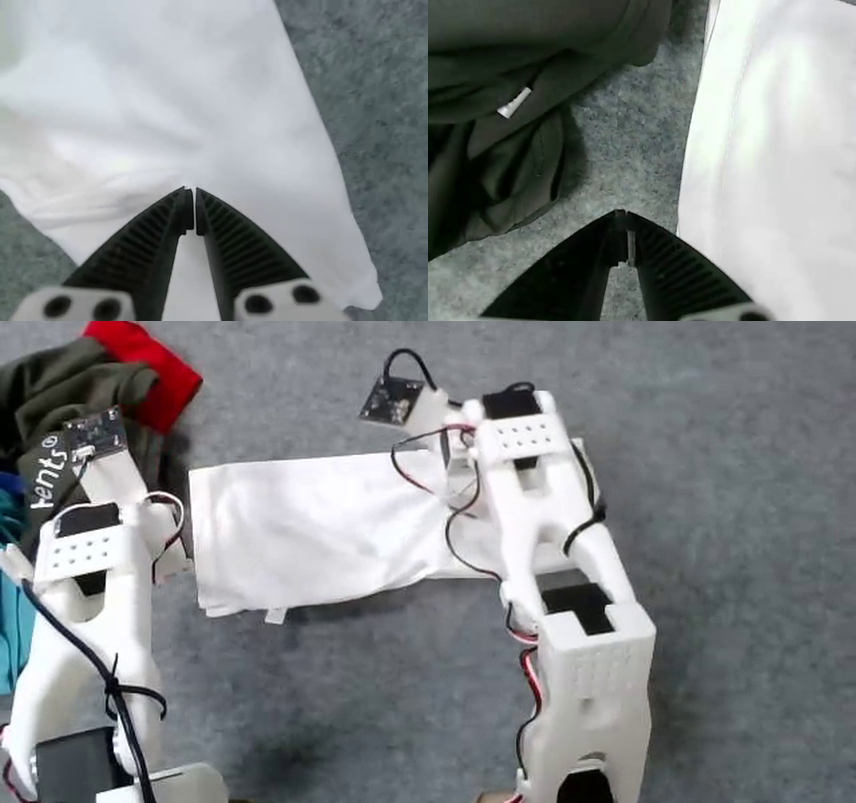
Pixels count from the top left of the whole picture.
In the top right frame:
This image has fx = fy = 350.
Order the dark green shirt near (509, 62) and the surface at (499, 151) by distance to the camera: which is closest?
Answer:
the dark green shirt near (509, 62)
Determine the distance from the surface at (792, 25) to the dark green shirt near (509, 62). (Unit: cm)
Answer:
12.0 centimeters
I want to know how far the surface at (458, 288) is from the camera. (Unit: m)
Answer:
0.163 meters
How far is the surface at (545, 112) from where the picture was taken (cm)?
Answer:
14.6 centimeters
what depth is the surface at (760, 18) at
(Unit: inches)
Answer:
5.9 inches
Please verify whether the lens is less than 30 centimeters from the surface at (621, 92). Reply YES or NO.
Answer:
YES
